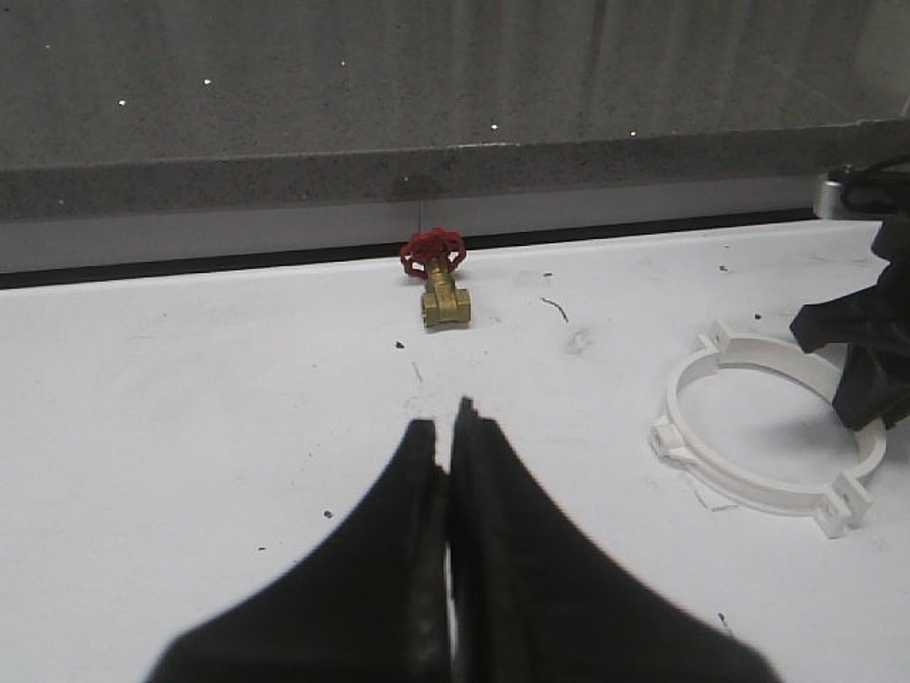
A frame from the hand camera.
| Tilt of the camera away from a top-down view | 50 degrees |
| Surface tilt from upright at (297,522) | 90 degrees |
